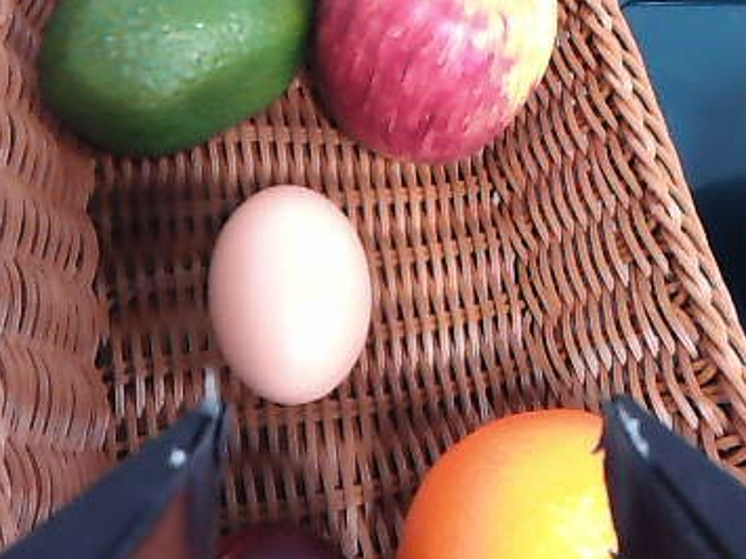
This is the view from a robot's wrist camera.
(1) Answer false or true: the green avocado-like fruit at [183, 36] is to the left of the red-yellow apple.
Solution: True
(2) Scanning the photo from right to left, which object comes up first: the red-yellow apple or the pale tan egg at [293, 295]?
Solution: The red-yellow apple
